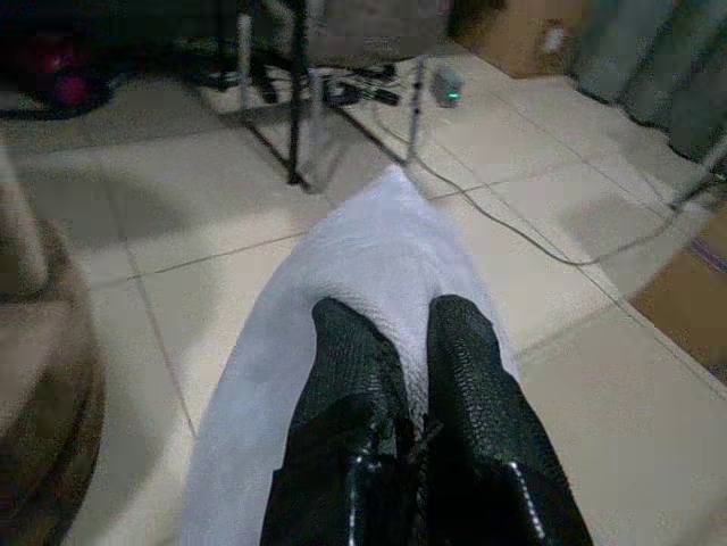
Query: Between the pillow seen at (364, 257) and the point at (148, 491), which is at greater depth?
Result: the point at (148, 491)
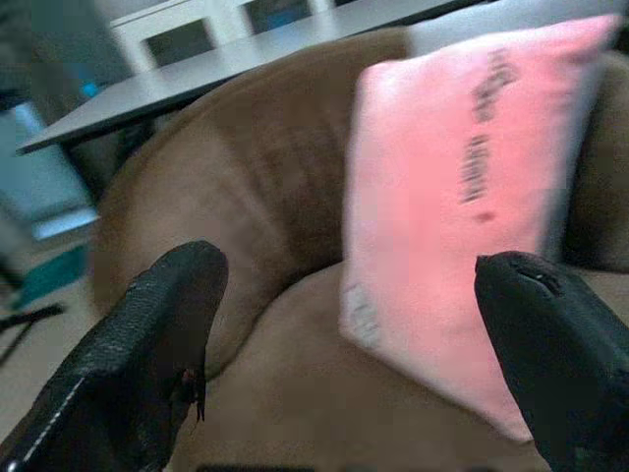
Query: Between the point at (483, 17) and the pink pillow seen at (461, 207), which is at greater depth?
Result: the point at (483, 17)
